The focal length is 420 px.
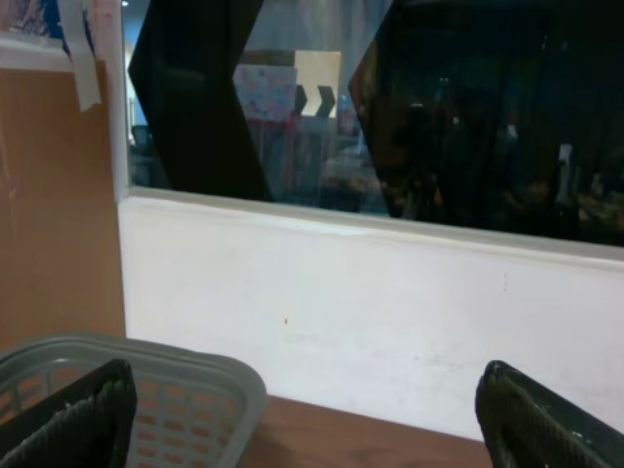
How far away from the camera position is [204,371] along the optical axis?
18.32 inches

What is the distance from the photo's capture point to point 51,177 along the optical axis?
635mm

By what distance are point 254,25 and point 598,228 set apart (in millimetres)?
646

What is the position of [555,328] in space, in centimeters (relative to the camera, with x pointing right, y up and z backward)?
(39.0, -15.1, -67.9)

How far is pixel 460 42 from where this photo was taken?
0.641m

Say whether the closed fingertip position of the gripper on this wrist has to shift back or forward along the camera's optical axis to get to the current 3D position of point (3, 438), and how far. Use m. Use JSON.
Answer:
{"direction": "back", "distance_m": 0.033}

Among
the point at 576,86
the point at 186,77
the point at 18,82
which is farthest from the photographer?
the point at 186,77

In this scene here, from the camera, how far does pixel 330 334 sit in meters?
0.773

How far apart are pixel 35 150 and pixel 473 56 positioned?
2.182 ft

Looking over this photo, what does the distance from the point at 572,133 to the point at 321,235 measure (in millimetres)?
418

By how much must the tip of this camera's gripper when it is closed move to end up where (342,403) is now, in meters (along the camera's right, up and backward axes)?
(0.061, -0.290, -0.710)

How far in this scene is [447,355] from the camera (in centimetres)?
73.2

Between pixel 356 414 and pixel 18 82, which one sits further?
pixel 356 414

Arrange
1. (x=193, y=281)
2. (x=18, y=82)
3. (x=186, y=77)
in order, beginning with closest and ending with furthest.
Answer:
1. (x=18, y=82)
2. (x=186, y=77)
3. (x=193, y=281)

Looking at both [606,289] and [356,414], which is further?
[356,414]

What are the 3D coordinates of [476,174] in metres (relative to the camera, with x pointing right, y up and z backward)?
(0.266, 0.096, -0.688)

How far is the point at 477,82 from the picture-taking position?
0.650m

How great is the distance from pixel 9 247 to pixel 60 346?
7.74 inches

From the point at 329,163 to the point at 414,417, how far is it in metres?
0.489

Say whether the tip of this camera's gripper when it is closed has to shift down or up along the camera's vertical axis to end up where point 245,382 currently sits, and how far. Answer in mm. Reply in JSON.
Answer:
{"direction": "down", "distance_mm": 122}

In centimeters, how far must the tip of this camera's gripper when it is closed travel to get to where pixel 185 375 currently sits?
42.0

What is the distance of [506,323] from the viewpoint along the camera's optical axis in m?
0.695

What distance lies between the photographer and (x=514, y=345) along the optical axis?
2.299 feet

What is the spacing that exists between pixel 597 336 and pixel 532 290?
0.123 m

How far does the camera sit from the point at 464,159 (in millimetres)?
685

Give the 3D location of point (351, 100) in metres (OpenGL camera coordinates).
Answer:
(0.065, 0.220, -0.699)

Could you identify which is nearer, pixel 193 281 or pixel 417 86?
pixel 417 86
